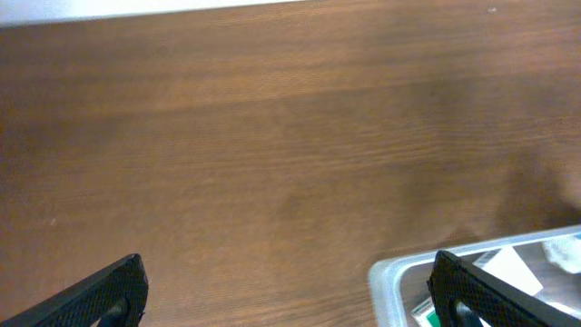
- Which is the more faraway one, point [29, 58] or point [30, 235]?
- Point [29, 58].
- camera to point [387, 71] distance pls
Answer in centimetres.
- About 39.5 cm.
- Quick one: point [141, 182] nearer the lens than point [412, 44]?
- Yes.
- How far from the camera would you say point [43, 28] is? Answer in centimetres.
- About 40.0 cm.
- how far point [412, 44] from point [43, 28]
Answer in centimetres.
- About 51.0 cm.
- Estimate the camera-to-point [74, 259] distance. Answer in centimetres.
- About 32.3 cm.
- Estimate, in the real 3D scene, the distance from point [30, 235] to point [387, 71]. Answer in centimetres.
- About 47.5 cm.
